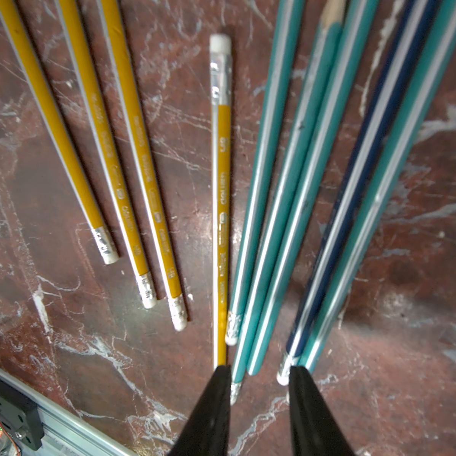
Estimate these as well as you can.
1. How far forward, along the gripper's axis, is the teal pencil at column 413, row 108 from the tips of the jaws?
1.8 cm.
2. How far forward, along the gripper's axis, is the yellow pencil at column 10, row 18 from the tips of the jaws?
7.1 cm.
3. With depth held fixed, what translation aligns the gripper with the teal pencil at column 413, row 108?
Right: 4.3 cm and up: 8.4 cm.
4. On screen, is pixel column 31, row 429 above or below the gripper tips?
Below.
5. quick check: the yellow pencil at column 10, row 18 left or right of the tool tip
Left.
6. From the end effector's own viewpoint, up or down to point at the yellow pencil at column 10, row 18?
Up.
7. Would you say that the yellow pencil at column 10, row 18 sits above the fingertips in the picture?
Yes.
